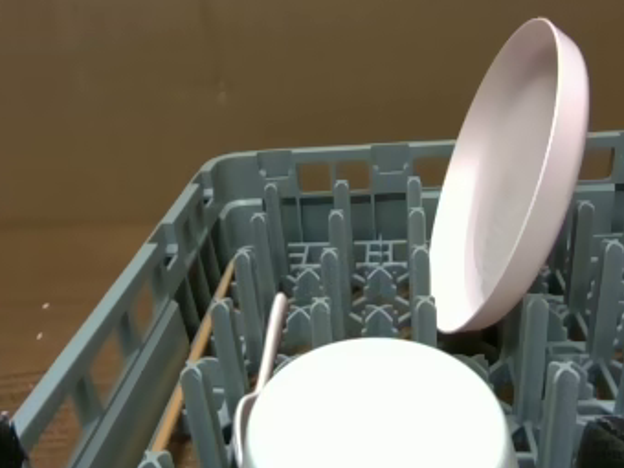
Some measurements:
Would you say the spot at (401, 272) sits under 100 cm away from the camera? (yes/no) Yes
I need to know which of the spot at (364, 437) and the spot at (604, 43) is farther from the camera. Answer in a sentence. That's the spot at (604, 43).
Which one's nearer, the spot at (35, 322) or the spot at (145, 46)? Answer in a sentence. The spot at (35, 322) is closer.
Please determine how far apart the spot at (413, 402) and the spot at (145, 46) are. Tell me briefly. About 47.5 cm, straight-line.
Work out how far the spot at (446, 6) is from the camera's viewpoint. Tell me briefly. About 54.4 cm from the camera.
Depth estimate for the spot at (413, 402), please. Tell me briefly. Maybe 22.6 cm.
How far are the spot at (401, 272) and the spot at (604, 43) from each other? Answer in a sentence. The distance is about 29.6 cm.
